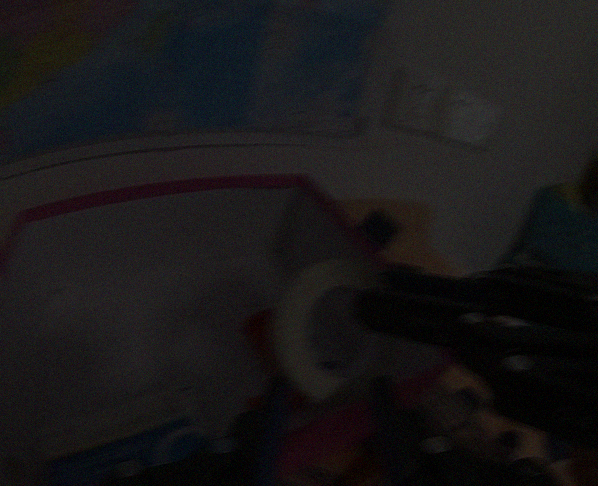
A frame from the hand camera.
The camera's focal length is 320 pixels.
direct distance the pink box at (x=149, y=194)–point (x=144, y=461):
21.7 cm
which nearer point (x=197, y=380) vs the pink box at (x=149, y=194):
point (x=197, y=380)
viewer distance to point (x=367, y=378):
11.8 cm
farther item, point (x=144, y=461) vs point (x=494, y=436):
point (x=494, y=436)
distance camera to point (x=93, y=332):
24.3 cm
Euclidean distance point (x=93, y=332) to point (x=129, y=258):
8.3 cm
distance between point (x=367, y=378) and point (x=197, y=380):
16.8 cm
